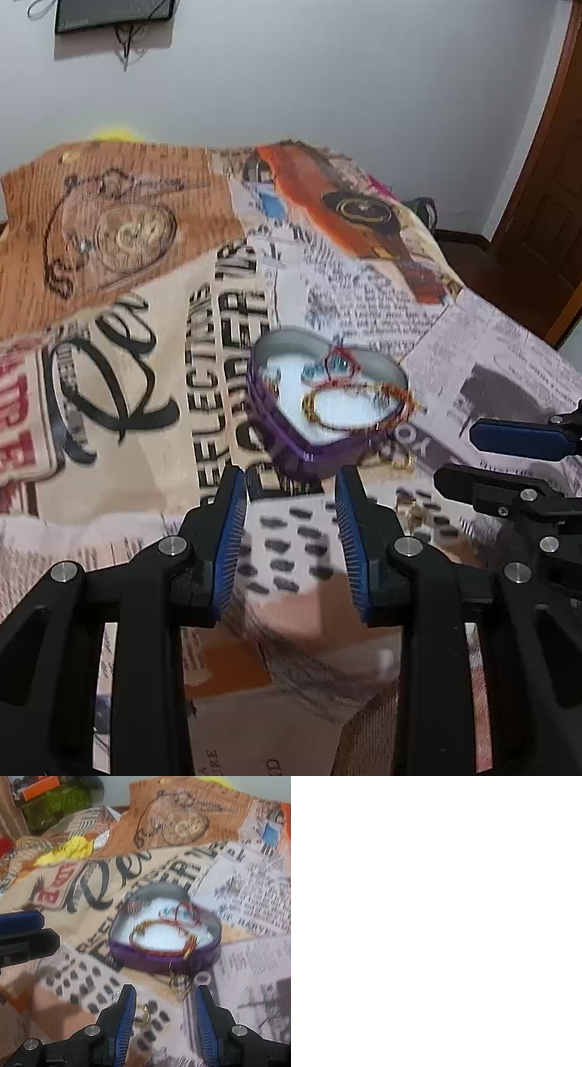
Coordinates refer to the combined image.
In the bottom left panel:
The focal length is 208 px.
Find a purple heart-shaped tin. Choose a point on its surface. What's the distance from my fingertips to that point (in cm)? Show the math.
Where the fingertips would meet: at (164, 997), depth ≈ 12.9 cm
Purple heart-shaped tin: at (135, 953), depth ≈ 16.9 cm
Ahead = object depth - fingertip depth = 16.9 - 12.9 = 4.0 cm
Right of the fingertips ≈ -2.3 cm
Down from the fingertips ≈ -2.6 cm
Straight-line distance = sqrt(ahead^2 + right^2 + down^2) = sqrt(4.0^2 + (-2.3)^2 + (-2.6)^2) = 5.3 cm
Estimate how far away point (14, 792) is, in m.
1.033
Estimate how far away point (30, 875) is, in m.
0.330
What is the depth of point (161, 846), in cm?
49.9
